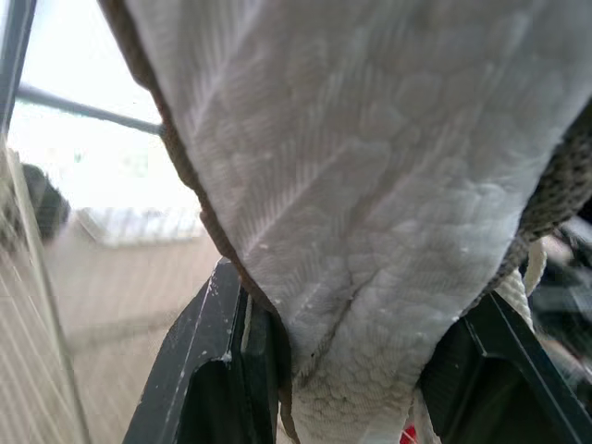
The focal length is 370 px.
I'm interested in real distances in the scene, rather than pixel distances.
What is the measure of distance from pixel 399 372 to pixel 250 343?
0.028 meters

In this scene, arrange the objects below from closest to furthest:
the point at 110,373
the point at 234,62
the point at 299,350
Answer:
the point at 234,62 < the point at 299,350 < the point at 110,373

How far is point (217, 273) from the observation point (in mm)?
70

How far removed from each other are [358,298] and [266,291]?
15 millimetres

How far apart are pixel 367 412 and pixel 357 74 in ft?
0.212

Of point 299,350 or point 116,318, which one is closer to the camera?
point 299,350

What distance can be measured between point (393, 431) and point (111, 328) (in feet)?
1.193

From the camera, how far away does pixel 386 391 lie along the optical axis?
69 millimetres

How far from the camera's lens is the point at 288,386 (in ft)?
0.247

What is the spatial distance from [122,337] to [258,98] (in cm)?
38.5

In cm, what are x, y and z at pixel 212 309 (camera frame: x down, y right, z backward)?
(1.6, -1.5, -6.3)

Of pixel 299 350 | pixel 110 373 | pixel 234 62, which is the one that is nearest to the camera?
pixel 234 62

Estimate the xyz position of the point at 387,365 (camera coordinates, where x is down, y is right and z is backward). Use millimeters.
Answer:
(26, 16, -64)

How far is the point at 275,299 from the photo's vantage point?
2.43 inches

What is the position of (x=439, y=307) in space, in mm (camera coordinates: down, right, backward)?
(14, 22, -57)

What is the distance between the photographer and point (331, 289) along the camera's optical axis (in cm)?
5.9

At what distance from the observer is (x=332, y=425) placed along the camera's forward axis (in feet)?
0.259

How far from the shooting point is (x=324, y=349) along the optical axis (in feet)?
0.220

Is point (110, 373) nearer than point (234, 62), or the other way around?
point (234, 62)

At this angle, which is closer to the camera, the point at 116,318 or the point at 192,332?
the point at 192,332

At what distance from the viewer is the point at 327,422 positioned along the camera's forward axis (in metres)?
0.078

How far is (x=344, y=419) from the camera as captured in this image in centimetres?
7.7
